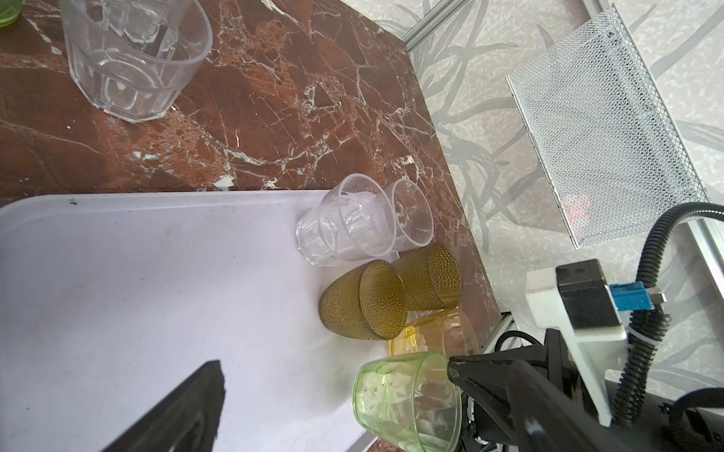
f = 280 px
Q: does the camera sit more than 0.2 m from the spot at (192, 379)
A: No
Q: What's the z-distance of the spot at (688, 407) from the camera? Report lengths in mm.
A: 177 mm
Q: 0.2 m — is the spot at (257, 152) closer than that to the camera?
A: No
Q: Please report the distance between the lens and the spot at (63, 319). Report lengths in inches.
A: 7.3 in
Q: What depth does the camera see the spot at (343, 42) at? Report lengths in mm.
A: 527 mm
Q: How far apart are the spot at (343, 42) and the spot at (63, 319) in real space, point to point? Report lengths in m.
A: 0.535 m
